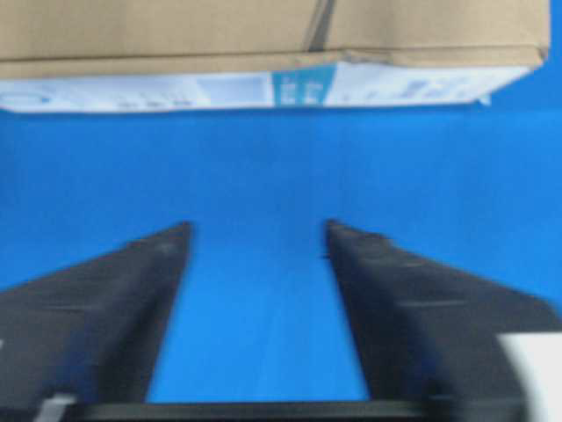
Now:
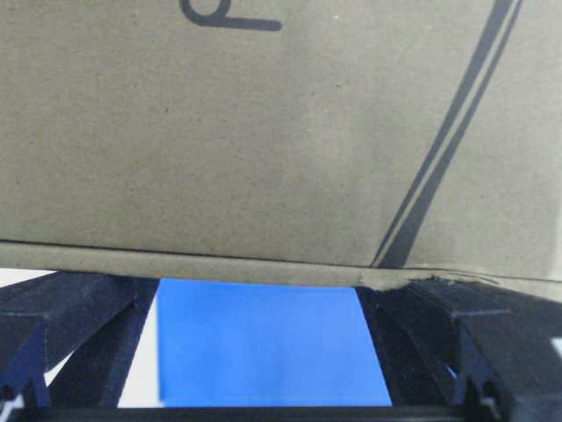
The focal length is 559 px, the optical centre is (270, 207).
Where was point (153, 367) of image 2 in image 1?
out of view
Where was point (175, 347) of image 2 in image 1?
out of view
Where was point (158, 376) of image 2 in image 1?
out of view
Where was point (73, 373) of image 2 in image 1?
on the gripper
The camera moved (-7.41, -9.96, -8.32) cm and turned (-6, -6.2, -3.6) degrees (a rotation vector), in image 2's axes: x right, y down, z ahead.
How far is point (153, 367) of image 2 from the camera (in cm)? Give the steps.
Match in image 1: out of view, so can't triangulate
Estimated depth ≈ 38.0 cm
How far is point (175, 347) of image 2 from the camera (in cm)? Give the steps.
Match in image 1: out of view, so can't triangulate
Estimated depth ≈ 37.8 cm
